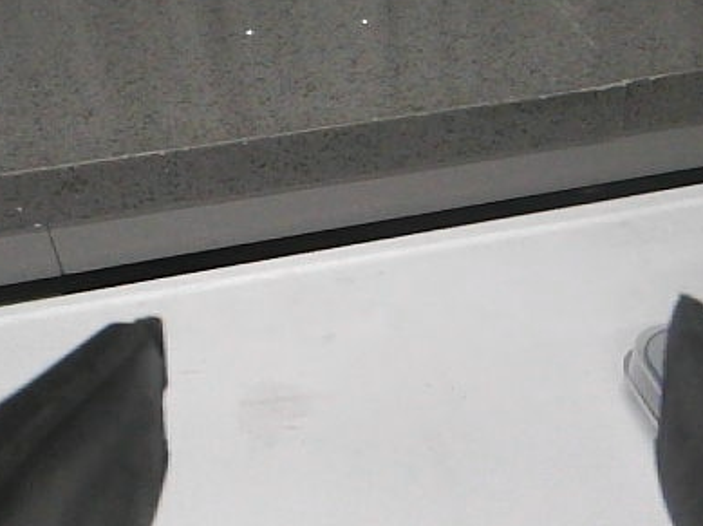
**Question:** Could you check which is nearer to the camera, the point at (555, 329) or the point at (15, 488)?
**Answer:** The point at (15, 488).

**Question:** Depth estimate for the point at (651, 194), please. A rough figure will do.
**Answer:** 0.62 metres.

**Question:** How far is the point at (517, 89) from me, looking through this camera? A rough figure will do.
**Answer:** 0.56 metres.

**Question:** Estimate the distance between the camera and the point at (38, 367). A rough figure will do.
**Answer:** 0.54 metres.

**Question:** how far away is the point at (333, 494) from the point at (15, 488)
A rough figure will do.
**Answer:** 0.38 metres.

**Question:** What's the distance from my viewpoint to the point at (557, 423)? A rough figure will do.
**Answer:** 0.47 metres.

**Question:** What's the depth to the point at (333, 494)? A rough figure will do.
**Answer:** 0.45 metres.

